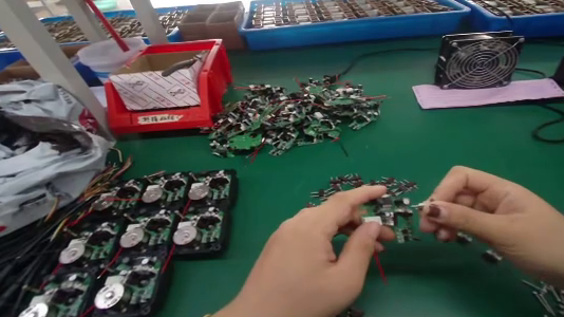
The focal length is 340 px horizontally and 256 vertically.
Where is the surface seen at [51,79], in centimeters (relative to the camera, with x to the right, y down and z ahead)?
(-30.1, -13.8, 44.5)

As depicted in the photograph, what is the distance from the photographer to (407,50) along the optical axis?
74.5 centimetres

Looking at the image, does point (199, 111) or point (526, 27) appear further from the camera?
point (526, 27)

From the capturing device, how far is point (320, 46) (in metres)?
0.81

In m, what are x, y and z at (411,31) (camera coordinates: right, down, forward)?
(0.314, -0.408, 0.751)

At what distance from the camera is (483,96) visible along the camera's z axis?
531mm

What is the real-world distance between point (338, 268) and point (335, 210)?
4.8cm

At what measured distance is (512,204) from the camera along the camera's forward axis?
0.25m

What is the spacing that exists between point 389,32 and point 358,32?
7.6 centimetres

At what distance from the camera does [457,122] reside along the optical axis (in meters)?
0.49

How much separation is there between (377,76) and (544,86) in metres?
0.29

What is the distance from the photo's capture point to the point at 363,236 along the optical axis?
0.26 metres

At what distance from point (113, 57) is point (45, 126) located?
0.34 metres

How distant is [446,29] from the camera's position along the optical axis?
2.489 feet

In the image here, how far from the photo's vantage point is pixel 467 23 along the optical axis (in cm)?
75.2

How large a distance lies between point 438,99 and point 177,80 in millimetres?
423

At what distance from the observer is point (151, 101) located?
0.53m

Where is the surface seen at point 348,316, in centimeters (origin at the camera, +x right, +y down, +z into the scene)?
(5.6, 17.1, 31.8)

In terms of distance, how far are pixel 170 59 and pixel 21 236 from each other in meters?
0.40
